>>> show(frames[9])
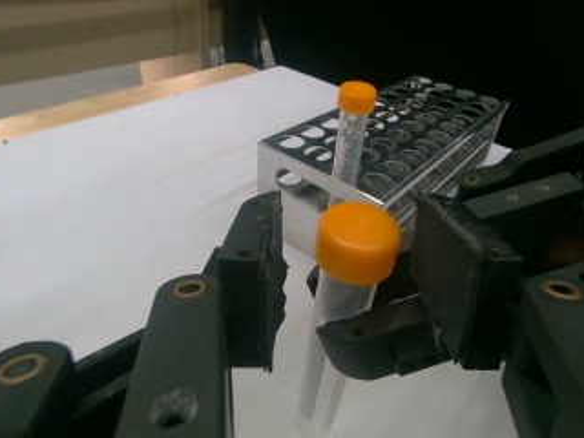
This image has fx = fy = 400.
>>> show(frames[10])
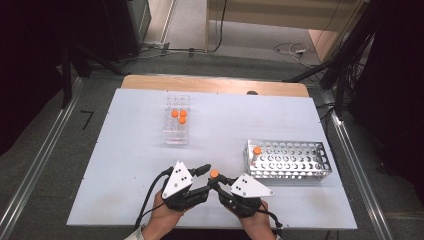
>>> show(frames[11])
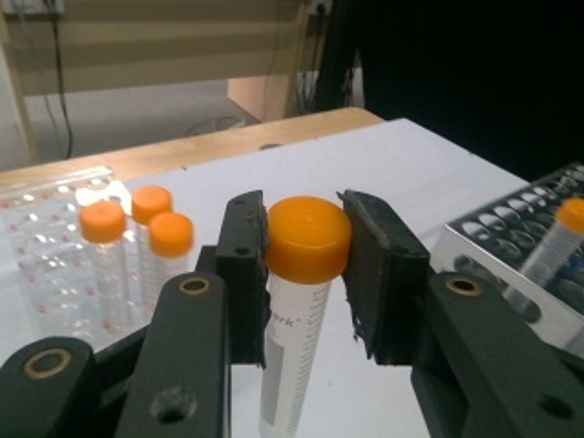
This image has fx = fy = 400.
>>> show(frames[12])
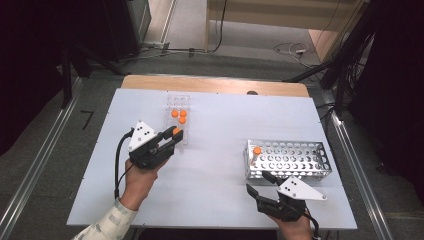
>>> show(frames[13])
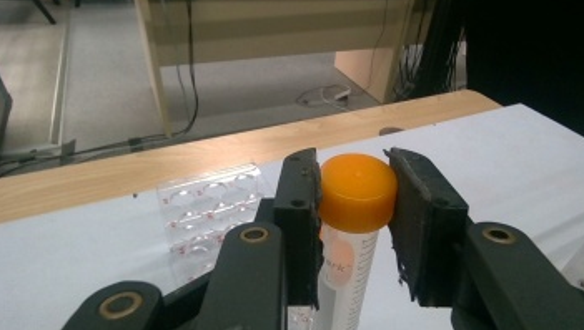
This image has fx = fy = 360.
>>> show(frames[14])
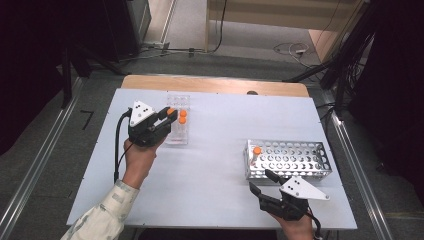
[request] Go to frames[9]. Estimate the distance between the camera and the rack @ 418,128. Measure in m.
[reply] 0.311 m
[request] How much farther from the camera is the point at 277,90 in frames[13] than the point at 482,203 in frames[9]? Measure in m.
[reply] 1.958 m
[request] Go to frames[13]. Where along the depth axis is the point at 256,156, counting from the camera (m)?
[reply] 0.460 m
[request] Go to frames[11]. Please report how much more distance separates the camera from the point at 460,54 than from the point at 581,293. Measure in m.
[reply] 0.908 m
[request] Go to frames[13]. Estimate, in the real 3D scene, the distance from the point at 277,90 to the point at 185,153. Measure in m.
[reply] 1.684 m
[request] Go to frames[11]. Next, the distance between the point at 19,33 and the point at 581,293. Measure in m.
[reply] 1.518 m
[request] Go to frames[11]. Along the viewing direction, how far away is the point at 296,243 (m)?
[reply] 0.095 m
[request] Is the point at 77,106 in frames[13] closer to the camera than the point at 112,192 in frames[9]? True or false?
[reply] false
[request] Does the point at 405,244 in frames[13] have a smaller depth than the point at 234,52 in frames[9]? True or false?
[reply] true
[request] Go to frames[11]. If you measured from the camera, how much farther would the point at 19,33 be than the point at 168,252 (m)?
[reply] 0.996 m
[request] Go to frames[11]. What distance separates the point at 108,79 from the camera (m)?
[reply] 1.404 m
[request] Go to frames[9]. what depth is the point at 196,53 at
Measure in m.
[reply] 1.751 m
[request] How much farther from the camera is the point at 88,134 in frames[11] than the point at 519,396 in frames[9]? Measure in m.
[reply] 1.737 m
